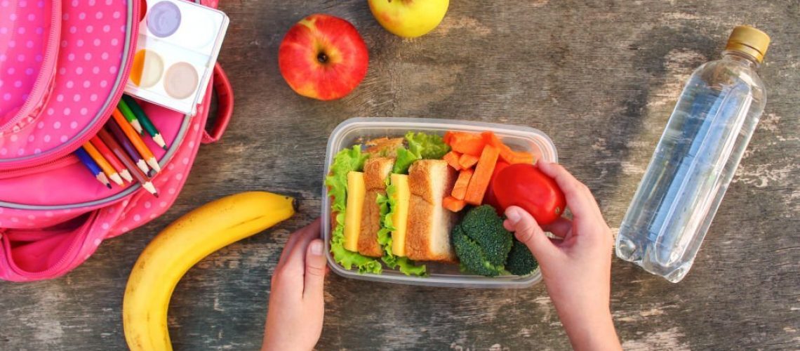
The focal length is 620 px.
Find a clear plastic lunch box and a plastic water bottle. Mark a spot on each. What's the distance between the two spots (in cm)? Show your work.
Clear plastic lunch box: at (438, 127), depth ≈ 53.4 cm
Plastic water bottle: at (695, 160), depth ≈ 55.5 cm
Gap across the image ≈ 23.3 cm
Depth gap = 55.5 − 53.4 = 2.1 cm
Straight-line distance = √(gap across the image² + depth gap²) = √(23.3² + 2.1²) = 23.4 cm
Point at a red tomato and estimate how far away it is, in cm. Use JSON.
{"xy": [530, 193], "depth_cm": 46.1}
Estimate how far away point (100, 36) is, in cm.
46.4
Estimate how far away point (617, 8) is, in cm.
57.6
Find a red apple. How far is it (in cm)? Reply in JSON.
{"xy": [323, 57], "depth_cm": 53.3}
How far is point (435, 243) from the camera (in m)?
0.497
